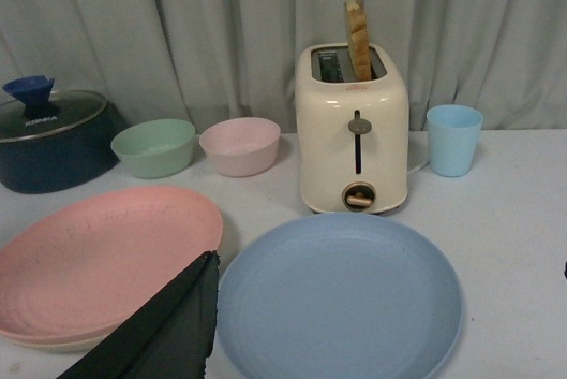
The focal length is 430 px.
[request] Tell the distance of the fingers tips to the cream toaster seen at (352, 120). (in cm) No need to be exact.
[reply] 35
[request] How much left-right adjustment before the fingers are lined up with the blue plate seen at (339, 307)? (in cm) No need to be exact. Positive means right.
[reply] -1
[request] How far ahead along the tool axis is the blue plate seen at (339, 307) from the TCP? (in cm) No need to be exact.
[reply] 20
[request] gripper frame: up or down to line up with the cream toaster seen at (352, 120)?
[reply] down
